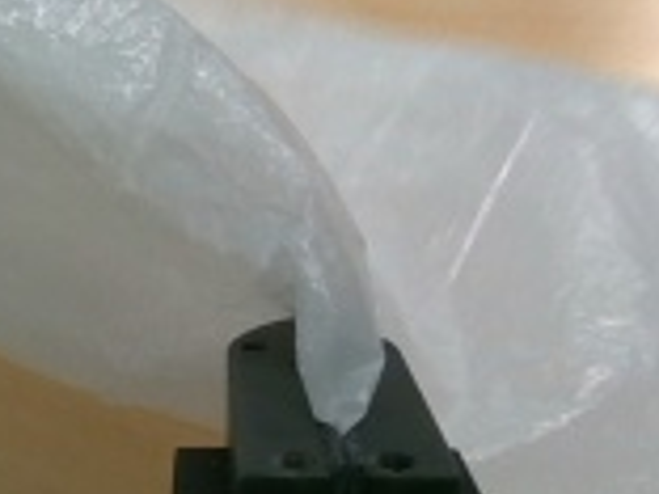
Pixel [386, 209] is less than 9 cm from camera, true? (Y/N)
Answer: N.
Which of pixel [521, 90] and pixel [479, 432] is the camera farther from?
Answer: Pixel [521, 90].
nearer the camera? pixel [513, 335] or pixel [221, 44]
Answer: Pixel [513, 335].
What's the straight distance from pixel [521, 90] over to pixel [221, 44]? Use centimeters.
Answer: 8.5 cm.
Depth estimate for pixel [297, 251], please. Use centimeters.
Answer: 10.7 cm.
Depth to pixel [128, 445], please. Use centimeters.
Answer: 17.0 cm.
